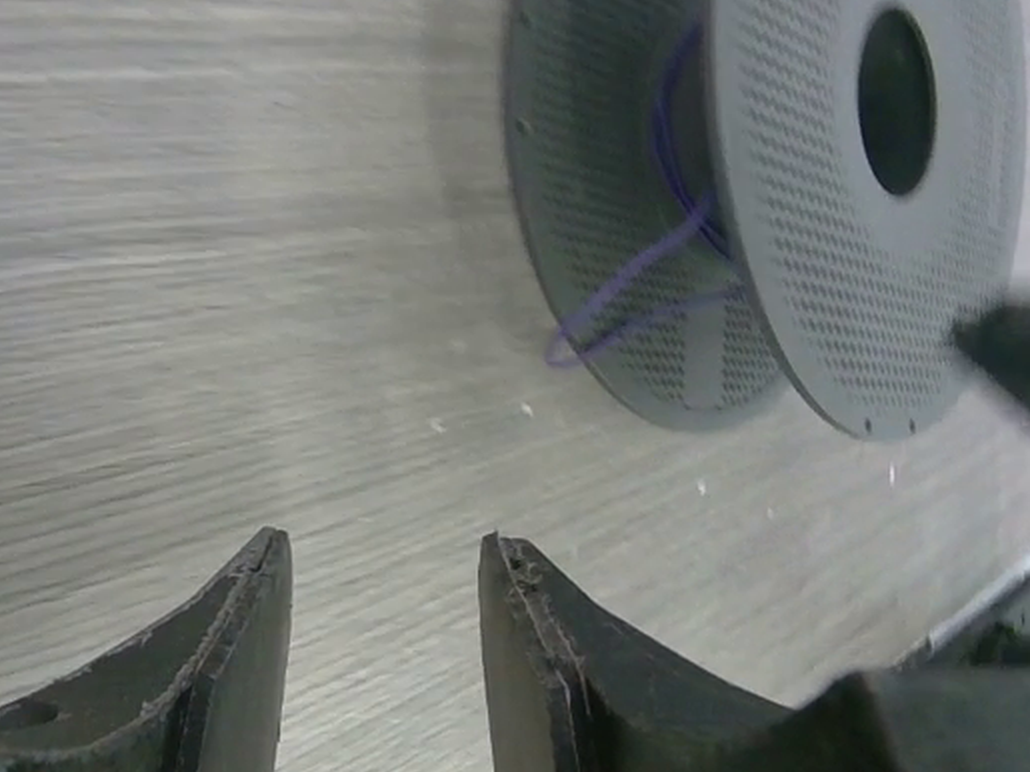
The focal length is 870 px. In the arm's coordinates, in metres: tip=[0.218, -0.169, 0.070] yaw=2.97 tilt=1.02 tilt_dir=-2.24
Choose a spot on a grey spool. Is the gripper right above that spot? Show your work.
Grey spool: pixel (599, 23)
Where the gripper would land: (235, 519)
Offset right in the image ≈ 0.117 m
Offset up in the image ≈ 0.143 m
Image right, in the arm's axes = (cos(yaw), sin(yaw)) = (cos(2.97), sin(2.97)) = (-0.985, 0.171)
Image up, in the arm's axes = (-sin(yaw), cos(yaw)) = (-0.171, -0.985)
Move = offset right × image right + offset up × image up = 0.117 × (-0.985, 0.171) + 0.143 × (-0.171, -0.985) = (-0.140, -0.121) m
Goal = tip + move = (0.218, -0.169) + (-0.140, -0.121) = (0.078, -0.290) m
Length of the move = √((-0.140)² + (-0.121)²) = 0.185 m
Lined up (within 0.02 m)? 0.185 ≥ 0.02, so no
